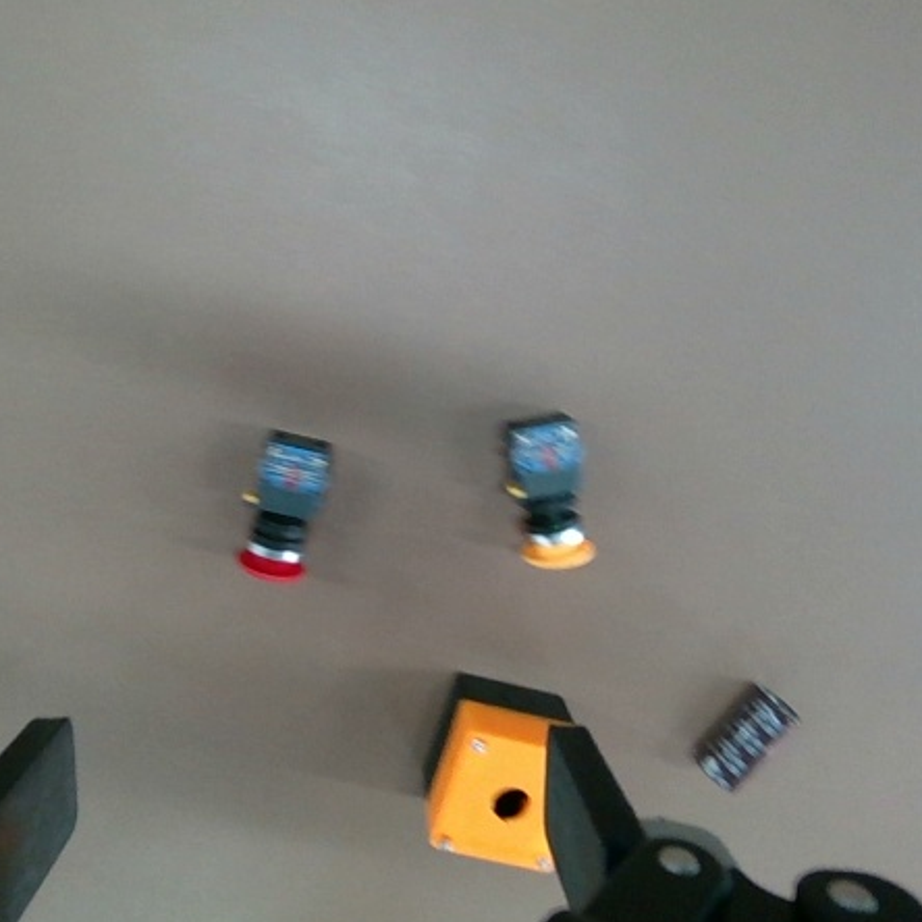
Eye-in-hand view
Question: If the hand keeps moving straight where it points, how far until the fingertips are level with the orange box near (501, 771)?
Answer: Roughly 0.258m

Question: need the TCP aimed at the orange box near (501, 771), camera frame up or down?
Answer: Down

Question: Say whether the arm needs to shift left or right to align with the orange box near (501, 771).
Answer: Right

